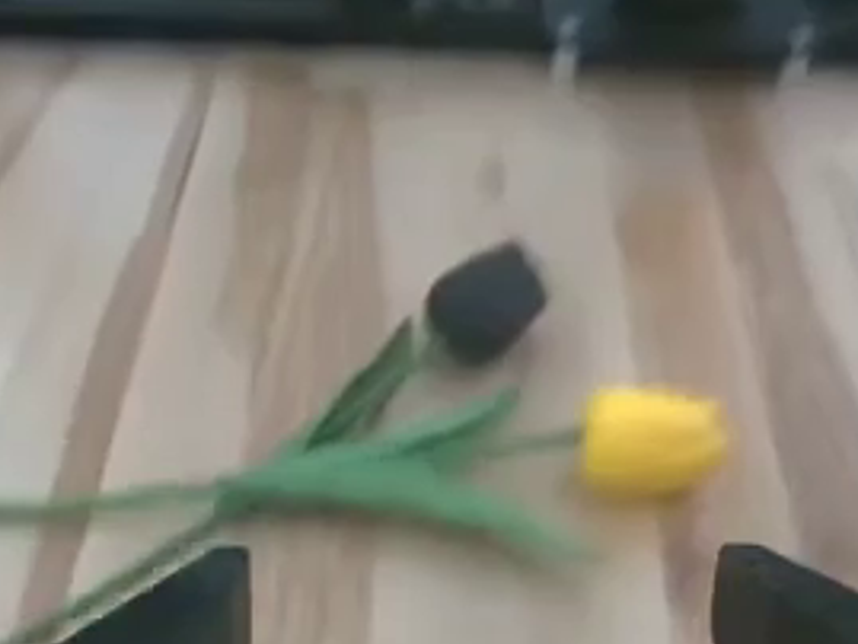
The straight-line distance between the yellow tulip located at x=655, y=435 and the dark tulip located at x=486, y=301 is 7.7 cm.
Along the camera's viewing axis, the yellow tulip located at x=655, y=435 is 31.0 cm out.
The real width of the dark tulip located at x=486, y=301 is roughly 4.1 cm.
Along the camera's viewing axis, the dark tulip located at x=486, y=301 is 35.2 cm out.
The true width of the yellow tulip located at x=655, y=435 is 4.4 cm.
